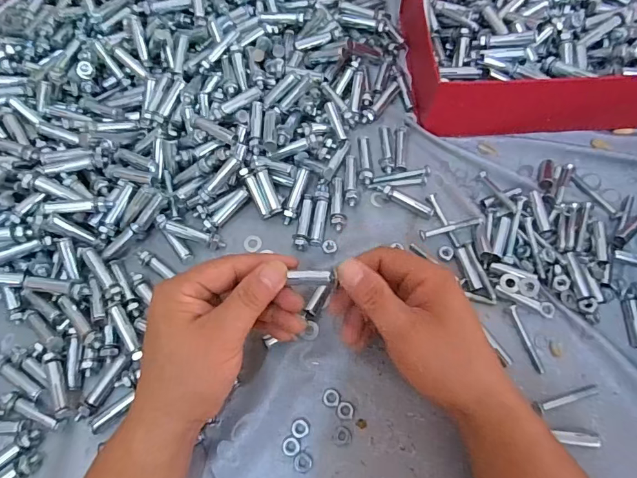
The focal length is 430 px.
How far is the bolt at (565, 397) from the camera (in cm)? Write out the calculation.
Endpoints: (535, 409), (598, 389)
True size ≈ 5.3 cm
Size in the image = √((598 − 535)² + (409 − 389)²) = 66 px
Distance = focal length × true size / size in the image = 430 × 5.3 / 66 = 34.5 cm
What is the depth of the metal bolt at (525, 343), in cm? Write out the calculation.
Endpoints: (510, 305), (541, 374)
True size ≈ 6.3 cm
Size in the image = √((541 − 510)² + (374 − 305)²) = 76 px
Distance = focal length × true size / size in the image = 430 × 6.3 / 76 = 35.6 cm
